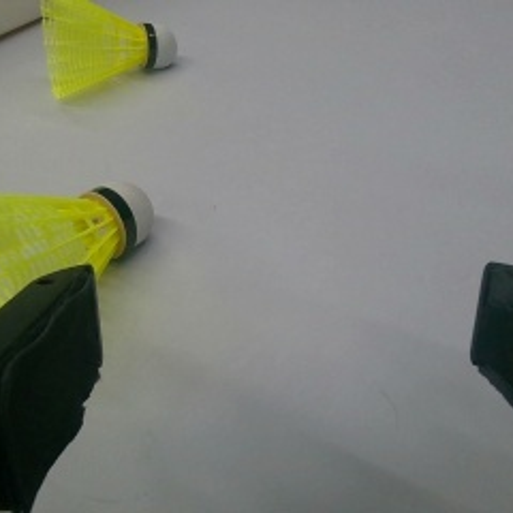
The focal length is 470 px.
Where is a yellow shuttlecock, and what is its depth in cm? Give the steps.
Position in the image: (101, 45)
Edge pixels: (48, 50), (171, 32)
Apparent size = √((171 - 48)² + (50 - 32)²) = 124 px
Physical size ≈ 7.5 cm
Distance = focal length × physical size / apparent size = 470 × 7.5 / 124 = 28.4 cm
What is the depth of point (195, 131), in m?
0.25
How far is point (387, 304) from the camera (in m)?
0.16
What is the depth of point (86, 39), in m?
0.28
